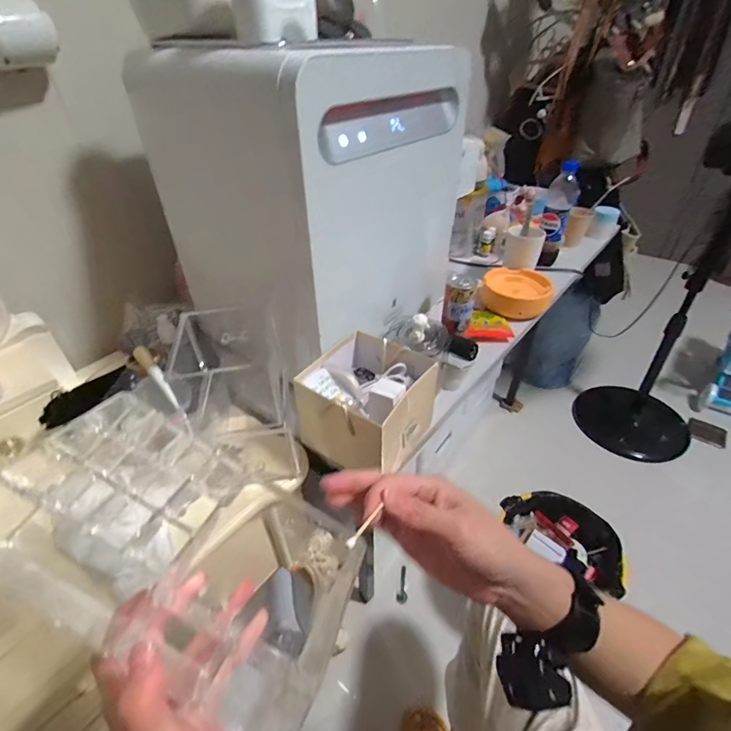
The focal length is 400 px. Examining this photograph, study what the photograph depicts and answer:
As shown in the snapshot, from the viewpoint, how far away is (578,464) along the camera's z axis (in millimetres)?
1618

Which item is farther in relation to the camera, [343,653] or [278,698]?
[343,653]

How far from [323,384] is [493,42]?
1.47 m

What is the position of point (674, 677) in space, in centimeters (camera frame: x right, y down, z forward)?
(23.1, 23.3, 30.2)

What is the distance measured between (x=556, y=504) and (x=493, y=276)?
0.58m

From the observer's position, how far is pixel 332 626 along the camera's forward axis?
3.155 ft

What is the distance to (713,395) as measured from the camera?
1.54m

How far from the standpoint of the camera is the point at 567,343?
1.60 metres

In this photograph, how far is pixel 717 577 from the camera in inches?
63.76

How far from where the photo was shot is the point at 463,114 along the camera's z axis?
566 millimetres

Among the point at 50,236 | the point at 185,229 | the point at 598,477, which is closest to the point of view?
the point at 185,229

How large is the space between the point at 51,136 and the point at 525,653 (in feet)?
2.83

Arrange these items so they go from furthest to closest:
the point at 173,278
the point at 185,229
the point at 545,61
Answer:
the point at 545,61, the point at 173,278, the point at 185,229

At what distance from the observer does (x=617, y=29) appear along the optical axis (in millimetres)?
1081

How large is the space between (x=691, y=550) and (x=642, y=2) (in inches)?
74.10

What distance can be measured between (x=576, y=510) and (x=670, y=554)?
110.8 cm

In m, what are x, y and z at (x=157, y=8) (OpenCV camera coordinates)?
(-0.229, -0.393, 0.445)

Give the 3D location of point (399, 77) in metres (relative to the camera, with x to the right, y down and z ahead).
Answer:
(0.040, -0.336, 0.471)

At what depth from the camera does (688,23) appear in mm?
1677

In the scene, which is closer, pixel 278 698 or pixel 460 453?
pixel 278 698

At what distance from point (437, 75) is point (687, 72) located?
1923 mm

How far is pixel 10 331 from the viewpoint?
60.3 cm
